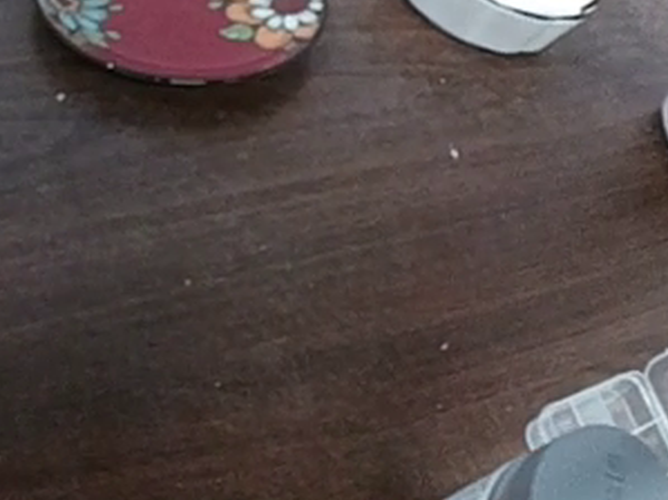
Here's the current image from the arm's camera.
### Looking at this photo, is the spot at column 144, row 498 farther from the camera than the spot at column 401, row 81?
No.

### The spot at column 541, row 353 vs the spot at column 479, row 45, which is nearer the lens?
The spot at column 541, row 353.

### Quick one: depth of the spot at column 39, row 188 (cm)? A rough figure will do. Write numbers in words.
Thirty-one centimetres.

